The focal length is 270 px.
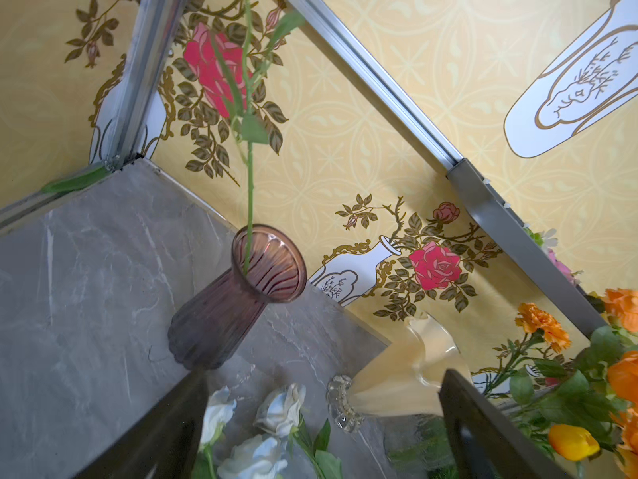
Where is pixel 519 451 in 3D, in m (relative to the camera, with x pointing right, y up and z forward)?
(0.046, -0.045, 0.062)

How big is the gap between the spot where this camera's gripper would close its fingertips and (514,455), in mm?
56

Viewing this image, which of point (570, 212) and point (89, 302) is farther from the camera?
point (570, 212)

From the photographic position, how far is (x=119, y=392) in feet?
1.07

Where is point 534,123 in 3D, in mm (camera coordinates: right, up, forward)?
(344, 174, 420)

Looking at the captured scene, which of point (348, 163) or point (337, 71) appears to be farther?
point (348, 163)

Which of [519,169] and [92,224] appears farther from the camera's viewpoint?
[519,169]

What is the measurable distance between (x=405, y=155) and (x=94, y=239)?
20.43 inches

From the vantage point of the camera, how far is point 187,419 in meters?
0.09

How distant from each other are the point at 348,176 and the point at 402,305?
35.6 cm

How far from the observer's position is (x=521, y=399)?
423mm

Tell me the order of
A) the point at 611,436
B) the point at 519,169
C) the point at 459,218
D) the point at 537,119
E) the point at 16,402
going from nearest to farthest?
the point at 16,402
the point at 611,436
the point at 537,119
the point at 519,169
the point at 459,218

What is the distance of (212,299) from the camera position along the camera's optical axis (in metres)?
0.33

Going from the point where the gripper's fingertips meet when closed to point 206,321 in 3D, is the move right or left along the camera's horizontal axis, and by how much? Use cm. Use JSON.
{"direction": "left", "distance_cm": 14.1}

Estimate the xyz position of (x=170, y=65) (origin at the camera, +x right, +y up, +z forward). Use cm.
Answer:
(-25.5, 27.9, 45.1)

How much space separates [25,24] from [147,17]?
0.16 m

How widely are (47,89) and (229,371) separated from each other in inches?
16.89

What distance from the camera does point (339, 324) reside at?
650 millimetres

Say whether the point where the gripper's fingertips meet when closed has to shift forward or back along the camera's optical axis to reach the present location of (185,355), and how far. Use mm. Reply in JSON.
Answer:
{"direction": "forward", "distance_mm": 275}

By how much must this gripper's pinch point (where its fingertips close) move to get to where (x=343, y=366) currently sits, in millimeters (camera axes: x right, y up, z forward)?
(52, -205, 482)

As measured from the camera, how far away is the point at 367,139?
1.550ft

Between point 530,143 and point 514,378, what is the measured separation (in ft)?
1.18

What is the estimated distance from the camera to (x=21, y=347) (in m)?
0.30

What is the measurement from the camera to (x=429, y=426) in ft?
1.59

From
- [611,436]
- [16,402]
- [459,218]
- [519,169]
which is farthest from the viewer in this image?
[459,218]

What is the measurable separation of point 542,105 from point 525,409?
439 mm

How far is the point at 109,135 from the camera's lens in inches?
19.55
